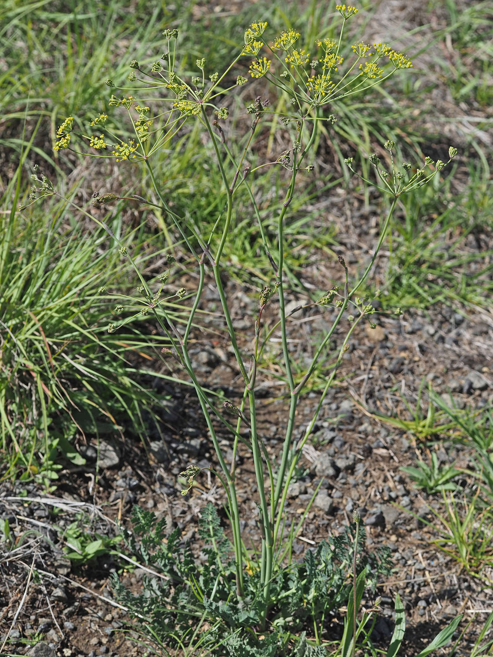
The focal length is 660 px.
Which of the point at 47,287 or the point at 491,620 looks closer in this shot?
the point at 491,620

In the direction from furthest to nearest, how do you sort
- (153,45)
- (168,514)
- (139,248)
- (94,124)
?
(153,45) > (139,248) > (168,514) > (94,124)

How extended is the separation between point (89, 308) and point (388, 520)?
145 cm

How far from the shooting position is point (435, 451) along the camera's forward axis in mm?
2735

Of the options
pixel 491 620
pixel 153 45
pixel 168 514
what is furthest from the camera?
pixel 153 45

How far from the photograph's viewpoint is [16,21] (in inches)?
152

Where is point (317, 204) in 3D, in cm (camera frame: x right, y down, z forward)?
(40, -70, 371)

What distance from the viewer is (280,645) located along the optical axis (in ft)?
6.36

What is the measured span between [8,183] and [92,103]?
0.63 meters

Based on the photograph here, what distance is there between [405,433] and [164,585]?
4.09 ft

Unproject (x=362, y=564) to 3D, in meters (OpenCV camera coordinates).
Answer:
(0.36, 0.74, 2.03)

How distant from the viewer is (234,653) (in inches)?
72.7

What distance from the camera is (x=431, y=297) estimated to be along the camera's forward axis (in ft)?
11.0

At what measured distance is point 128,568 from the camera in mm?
2209

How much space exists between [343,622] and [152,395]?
113 cm

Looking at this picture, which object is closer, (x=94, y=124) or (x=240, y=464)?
(x=94, y=124)

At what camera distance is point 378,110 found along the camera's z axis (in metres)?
3.94

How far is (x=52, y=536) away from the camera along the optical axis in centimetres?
228

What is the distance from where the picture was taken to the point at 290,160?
60.7 inches

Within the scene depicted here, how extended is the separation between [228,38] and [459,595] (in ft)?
11.3

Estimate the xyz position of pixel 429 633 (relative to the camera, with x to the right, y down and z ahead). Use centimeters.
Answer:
(61, 101, 216)

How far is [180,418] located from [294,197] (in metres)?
1.45

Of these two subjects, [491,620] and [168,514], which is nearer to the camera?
[491,620]
